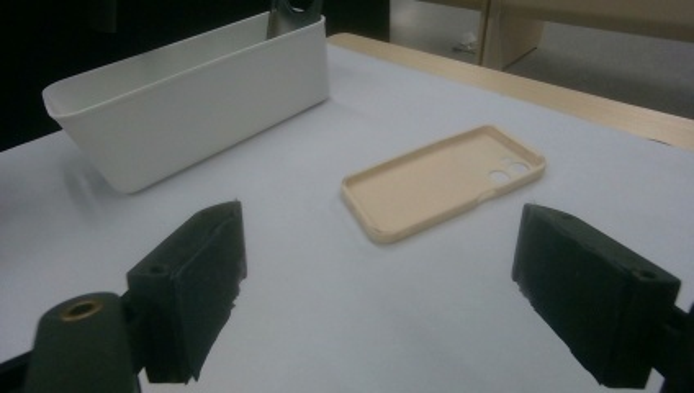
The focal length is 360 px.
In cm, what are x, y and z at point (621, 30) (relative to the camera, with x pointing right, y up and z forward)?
(104.2, 63.1, 133.9)

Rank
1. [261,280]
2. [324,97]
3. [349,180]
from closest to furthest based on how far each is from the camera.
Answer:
[261,280], [349,180], [324,97]

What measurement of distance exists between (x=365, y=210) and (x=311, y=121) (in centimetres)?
16.1

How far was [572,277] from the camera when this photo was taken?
80 mm

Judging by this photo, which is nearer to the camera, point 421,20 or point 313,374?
point 313,374

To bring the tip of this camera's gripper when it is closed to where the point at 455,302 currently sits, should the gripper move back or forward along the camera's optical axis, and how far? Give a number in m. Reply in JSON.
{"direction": "forward", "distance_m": 0.117}

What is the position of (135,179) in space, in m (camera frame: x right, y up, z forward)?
(-0.203, 0.017, 0.339)

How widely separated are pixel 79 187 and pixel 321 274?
11.56 inches

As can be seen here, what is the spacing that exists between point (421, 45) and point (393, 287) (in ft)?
7.675

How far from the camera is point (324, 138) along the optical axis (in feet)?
1.268

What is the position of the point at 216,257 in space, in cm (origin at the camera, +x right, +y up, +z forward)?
(-2.8, -1.3, 7.7)

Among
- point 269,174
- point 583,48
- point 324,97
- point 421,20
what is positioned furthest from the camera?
point 421,20

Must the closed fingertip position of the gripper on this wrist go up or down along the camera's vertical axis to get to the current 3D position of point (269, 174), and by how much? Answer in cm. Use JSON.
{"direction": "up", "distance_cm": 2.8}

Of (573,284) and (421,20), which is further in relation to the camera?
(421,20)

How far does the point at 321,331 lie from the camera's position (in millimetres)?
226

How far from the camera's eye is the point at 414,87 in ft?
1.476

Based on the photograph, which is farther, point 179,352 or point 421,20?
point 421,20

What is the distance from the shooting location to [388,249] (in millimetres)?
267

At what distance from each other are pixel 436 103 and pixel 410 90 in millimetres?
45

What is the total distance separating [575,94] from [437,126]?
0.197m

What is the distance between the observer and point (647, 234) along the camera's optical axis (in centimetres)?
24.9

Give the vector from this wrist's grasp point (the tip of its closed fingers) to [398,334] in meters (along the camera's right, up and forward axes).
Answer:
(0.023, -0.078, 0.106)

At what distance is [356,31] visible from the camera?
4.573 feet

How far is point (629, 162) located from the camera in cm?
30.5

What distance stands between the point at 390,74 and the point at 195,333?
46.9cm

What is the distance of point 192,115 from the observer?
34.3cm

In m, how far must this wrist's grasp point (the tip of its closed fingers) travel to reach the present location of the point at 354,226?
0.176
